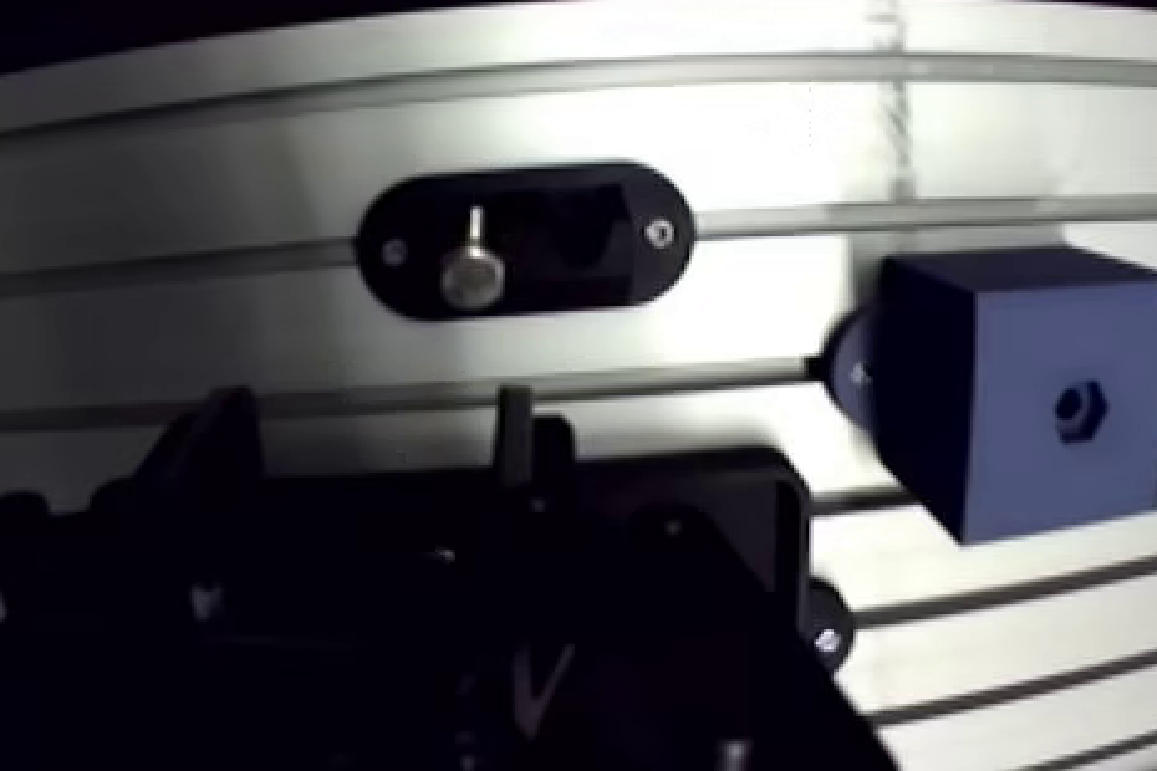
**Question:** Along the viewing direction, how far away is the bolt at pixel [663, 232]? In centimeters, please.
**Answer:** Approx. 29.1 centimeters.

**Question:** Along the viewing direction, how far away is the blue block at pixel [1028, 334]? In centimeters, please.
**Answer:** Approx. 23.8 centimeters.

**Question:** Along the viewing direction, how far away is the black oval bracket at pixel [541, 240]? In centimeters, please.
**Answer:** Approx. 28.5 centimeters.

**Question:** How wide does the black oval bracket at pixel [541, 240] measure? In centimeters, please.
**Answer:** Approx. 4.4 centimeters.

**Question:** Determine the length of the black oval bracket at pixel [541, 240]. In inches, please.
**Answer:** Approx. 4.1 inches.

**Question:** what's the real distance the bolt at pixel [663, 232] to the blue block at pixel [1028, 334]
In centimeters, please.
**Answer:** Approx. 11.5 centimeters.

